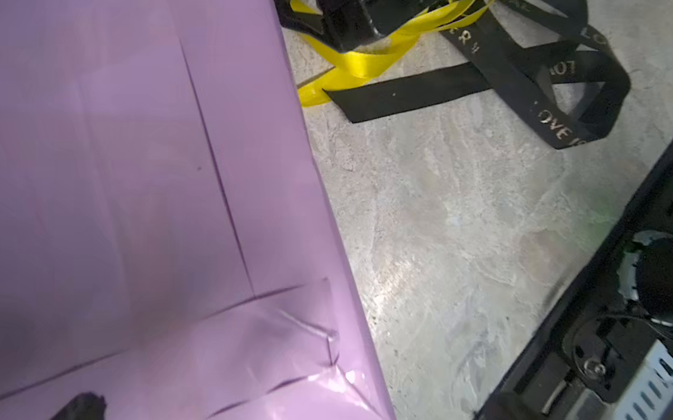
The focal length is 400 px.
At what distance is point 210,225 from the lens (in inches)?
5.42

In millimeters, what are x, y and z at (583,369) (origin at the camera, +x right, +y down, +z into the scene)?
(189, 114, 341)

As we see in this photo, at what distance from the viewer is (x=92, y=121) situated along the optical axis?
0.126 metres

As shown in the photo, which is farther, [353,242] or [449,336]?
[449,336]

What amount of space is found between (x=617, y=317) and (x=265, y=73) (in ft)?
1.122

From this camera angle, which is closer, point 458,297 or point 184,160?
point 184,160

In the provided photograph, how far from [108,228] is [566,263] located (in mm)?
346

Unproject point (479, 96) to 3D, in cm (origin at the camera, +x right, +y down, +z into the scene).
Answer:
(11.2, -8.6, 32.8)

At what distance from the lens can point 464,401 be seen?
1.056ft

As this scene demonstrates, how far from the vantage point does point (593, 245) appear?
360 mm

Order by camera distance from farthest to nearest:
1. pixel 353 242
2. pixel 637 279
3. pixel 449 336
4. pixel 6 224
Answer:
pixel 637 279 → pixel 449 336 → pixel 353 242 → pixel 6 224

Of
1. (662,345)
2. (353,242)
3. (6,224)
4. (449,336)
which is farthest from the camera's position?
(662,345)

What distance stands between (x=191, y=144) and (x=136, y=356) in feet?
0.229

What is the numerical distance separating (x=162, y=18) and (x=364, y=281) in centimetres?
21.6

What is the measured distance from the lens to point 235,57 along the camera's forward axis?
14.0cm

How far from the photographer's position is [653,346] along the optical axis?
0.368m

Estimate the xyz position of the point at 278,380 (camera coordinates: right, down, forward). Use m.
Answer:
(-0.022, 0.057, 0.146)

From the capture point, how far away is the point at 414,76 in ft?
1.017

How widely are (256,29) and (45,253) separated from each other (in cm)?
10.2

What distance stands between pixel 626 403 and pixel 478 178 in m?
0.211

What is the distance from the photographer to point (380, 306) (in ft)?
0.991

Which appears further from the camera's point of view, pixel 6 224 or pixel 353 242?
pixel 353 242

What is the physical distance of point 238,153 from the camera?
0.140 m
